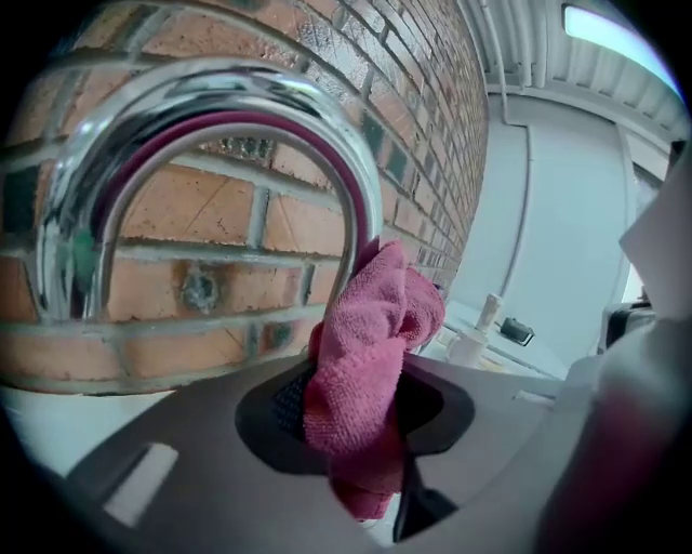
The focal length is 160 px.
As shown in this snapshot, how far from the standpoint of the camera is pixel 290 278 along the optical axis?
15.8 centimetres

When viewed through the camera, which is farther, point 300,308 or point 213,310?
point 300,308

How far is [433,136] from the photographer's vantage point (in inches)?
9.68

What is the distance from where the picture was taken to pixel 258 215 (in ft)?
0.38

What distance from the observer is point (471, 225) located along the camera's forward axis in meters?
1.03

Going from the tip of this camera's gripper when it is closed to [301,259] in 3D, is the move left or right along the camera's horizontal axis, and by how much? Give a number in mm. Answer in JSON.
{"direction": "left", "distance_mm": 54}

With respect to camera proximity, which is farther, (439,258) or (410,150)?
(439,258)

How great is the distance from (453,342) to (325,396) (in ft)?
1.28

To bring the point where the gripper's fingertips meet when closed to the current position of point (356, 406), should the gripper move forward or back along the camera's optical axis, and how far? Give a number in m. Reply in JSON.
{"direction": "back", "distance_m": 0.051}

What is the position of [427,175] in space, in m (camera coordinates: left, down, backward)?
(-0.160, -0.199, -0.280)

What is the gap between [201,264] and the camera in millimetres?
96

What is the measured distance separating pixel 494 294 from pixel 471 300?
1.830ft

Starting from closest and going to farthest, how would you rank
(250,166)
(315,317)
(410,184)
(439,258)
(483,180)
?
(250,166) < (315,317) < (410,184) < (439,258) < (483,180)

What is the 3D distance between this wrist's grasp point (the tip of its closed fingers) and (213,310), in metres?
0.12

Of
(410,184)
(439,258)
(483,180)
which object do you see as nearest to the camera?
(410,184)

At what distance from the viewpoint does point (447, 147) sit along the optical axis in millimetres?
308

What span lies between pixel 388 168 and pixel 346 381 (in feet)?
0.78

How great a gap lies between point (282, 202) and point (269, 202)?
0.01 meters

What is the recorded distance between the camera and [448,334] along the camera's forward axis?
1.527ft

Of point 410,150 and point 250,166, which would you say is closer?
point 250,166

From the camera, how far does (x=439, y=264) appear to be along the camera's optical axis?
0.60 meters

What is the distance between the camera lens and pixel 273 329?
16.4 cm

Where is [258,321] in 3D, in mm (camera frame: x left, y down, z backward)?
(89, 47, -148)

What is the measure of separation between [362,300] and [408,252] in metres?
0.28

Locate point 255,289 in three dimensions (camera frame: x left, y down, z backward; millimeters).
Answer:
(83, 13, -135)

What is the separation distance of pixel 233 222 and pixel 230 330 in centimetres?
9.7

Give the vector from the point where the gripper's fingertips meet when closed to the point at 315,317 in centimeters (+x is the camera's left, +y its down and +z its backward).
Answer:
(5.0, 0.2, -9.5)
